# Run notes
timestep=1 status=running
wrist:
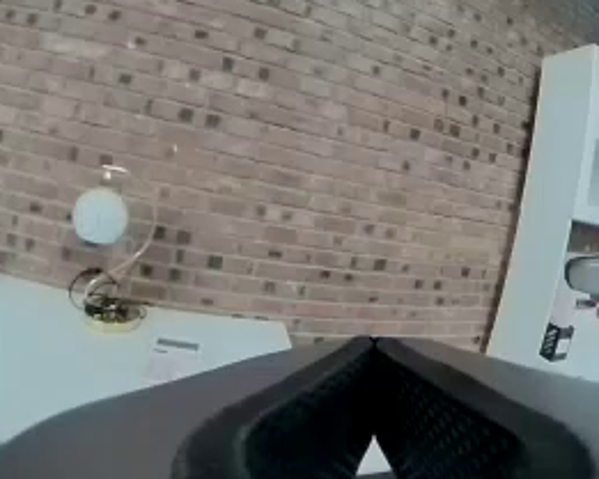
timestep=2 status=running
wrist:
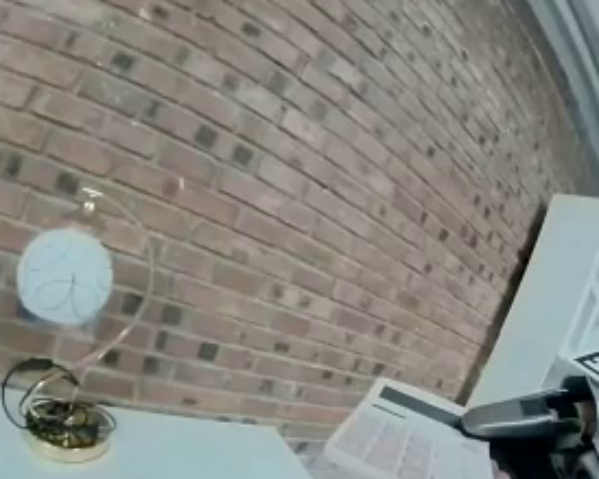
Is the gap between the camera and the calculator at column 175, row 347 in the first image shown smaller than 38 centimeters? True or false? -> False
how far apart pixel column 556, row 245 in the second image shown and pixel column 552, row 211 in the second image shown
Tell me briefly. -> roughly 17.3 centimeters
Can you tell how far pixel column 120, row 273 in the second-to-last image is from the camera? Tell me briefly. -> Close to 103.5 centimeters.
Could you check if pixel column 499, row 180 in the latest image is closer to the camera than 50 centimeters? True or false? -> False
